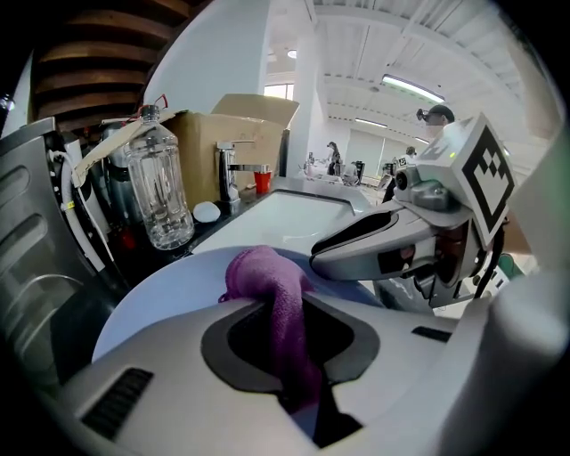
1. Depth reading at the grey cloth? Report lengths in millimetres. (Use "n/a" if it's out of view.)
n/a
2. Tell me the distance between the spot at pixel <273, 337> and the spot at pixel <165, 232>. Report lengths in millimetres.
219 mm
